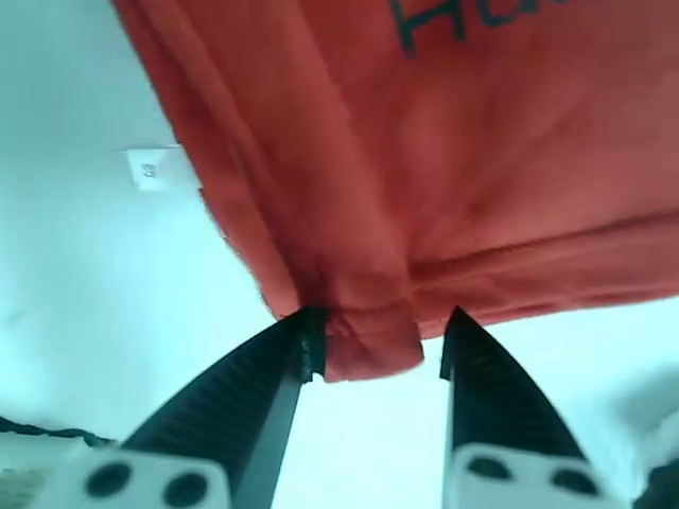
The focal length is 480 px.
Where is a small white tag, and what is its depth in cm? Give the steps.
Pixel: (161, 169)
Opposite edges: (161, 147), (164, 190)
Span in the image = sqrt((164 - 161)^2 + (190 - 147)^2) = 43 px
Actual span: about 1.4 cm
Depth = focal length * actual span / span in the image = 480 * 1.4 / 43 = 15.6 cm
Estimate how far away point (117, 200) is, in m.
0.165
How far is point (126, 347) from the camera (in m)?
0.192
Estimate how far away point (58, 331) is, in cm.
18.9
